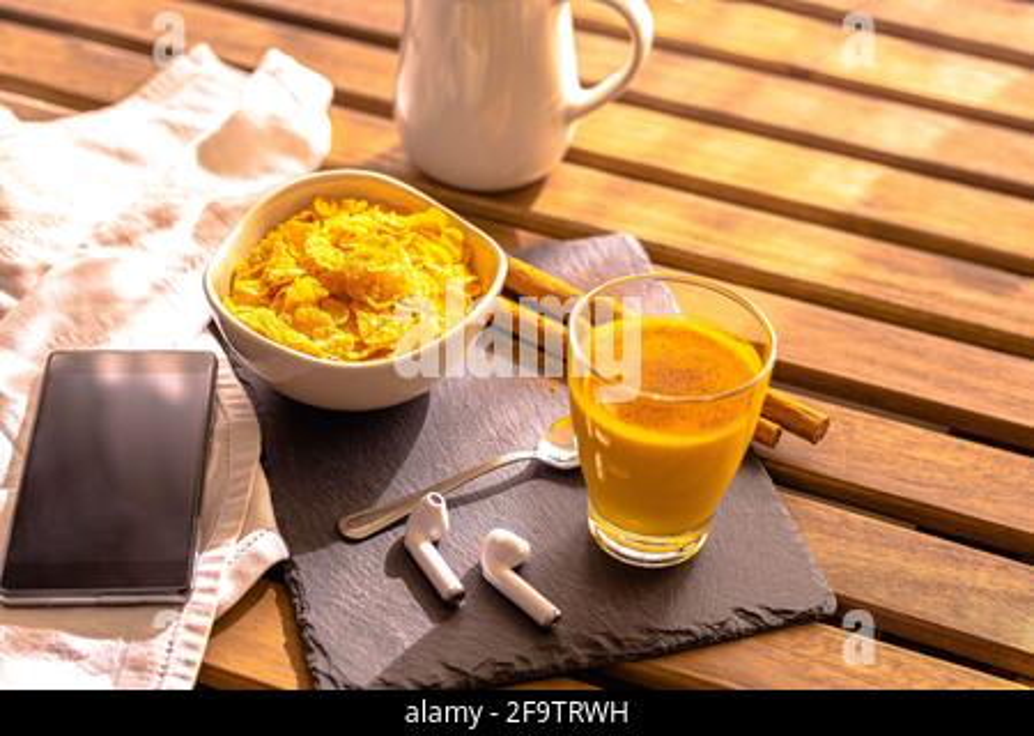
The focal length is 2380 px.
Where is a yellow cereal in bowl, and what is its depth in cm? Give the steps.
Pixel: (355, 281)
Endpoints: (224, 297), (472, 272)
Apparent span = √((472 - 224)² + (297 - 272)²) = 249 px
Physical span ≈ 9.8 cm
Depth = focal length × physical span / apparent span = 2380 × 9.8 / 249 = 93.7 cm
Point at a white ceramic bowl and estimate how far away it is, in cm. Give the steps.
Pixel: (341, 373)
Endpoints: (205, 277), (483, 325)
Apparent span = √((483 - 205)² + (325 - 277)²) = 282 px
Physical span ≈ 10.9 cm
Depth = focal length × physical span / apparent span = 2380 × 10.9 / 282 = 92.0 cm
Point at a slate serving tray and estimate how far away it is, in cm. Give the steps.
Pixel: (534, 502)
Endpoints: (276, 507), (823, 580)
Apparent span = √((823 - 276)² + (580 - 507)²) = 552 px
Physical span ≈ 20.6 cm
Depth = focal length × physical span / apparent span = 2380 × 20.6 / 552 = 88.8 cm
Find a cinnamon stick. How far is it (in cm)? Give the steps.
Pixel: (773, 399)
Endpoints: (508, 270), (826, 431)
Apparent span = √((826 - 508)² + (431 - 270)²) = 356 px
Physical span ≈ 14.1 cm
Depth = focal length × physical span / apparent span = 2380 × 14.1 / 356 = 94.3 cm
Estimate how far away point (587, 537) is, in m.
0.902
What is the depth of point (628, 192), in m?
1.072
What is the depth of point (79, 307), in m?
0.982
